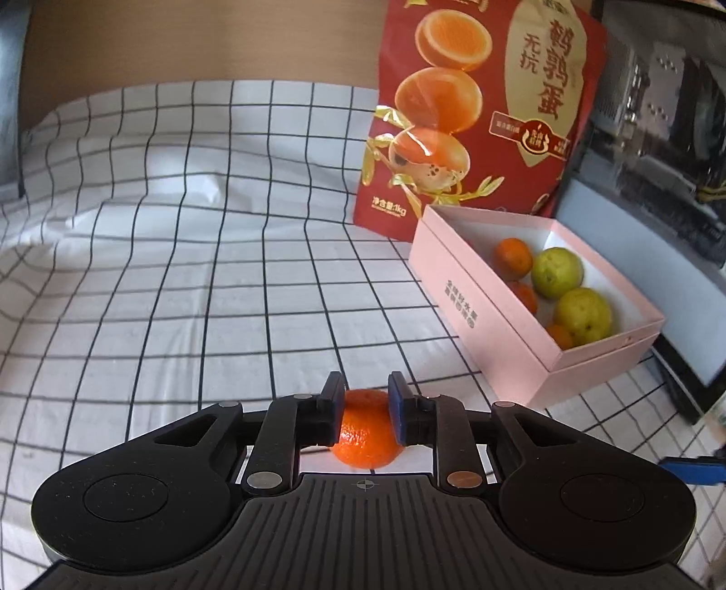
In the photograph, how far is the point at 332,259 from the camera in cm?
33.5

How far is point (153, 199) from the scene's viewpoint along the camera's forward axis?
290mm

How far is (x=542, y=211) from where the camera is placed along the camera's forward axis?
0.377 metres

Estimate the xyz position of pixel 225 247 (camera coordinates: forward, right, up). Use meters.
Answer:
(0.324, -0.141, 0.053)

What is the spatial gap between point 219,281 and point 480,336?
0.221 meters

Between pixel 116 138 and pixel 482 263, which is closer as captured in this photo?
pixel 482 263

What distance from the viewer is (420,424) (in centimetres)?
9.7

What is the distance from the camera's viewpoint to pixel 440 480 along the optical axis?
0.061 m

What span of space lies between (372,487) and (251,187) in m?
0.336

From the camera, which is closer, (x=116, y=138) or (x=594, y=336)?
(x=594, y=336)

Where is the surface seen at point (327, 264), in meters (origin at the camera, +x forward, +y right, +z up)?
(0.328, -0.035, 0.034)

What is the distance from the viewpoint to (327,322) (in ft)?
0.859

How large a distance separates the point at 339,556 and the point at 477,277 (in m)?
0.230

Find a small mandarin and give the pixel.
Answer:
(366, 431)

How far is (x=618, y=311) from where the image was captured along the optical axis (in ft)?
0.959

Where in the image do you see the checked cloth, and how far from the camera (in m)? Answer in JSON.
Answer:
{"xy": [204, 272], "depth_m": 0.285}

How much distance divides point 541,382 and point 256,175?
0.327 m

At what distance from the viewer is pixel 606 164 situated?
1.203 ft

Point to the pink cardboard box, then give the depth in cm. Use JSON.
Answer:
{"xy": [489, 327], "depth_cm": 23.3}
